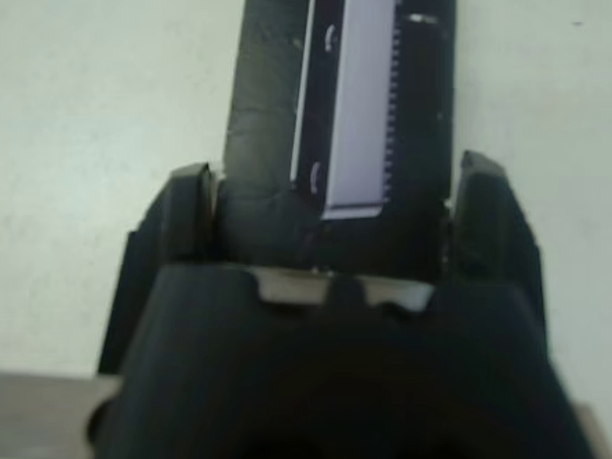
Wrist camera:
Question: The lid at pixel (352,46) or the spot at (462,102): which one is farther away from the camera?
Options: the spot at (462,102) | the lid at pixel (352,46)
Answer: the spot at (462,102)

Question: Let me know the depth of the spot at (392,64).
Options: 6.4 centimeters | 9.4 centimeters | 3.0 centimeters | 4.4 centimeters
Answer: 9.4 centimeters

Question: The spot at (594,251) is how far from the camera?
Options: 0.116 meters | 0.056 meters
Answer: 0.116 meters

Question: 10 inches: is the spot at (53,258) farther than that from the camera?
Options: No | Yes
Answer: No

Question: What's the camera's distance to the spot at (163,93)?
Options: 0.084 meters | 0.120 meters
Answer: 0.120 meters

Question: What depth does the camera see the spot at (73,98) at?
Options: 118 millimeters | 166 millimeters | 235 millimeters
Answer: 118 millimeters

